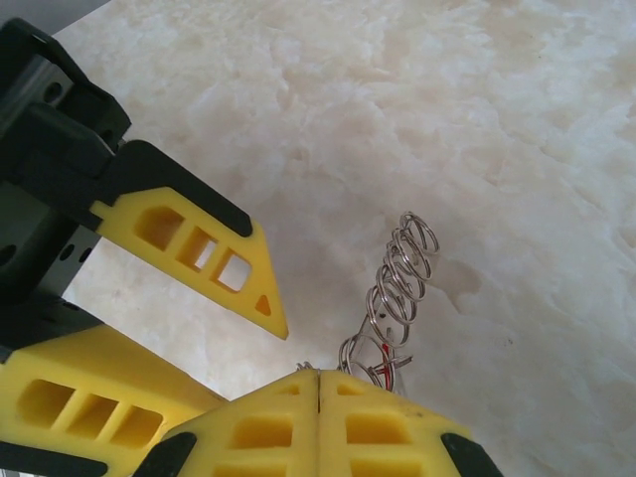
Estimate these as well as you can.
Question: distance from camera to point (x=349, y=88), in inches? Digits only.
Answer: 13.1

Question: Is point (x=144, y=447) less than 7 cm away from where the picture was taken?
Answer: No.

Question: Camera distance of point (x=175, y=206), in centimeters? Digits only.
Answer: 10.5

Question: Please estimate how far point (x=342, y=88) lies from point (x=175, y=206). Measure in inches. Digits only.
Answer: 10.5

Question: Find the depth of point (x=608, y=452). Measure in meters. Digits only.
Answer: 0.192

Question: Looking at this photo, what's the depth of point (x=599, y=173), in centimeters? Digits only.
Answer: 25.7

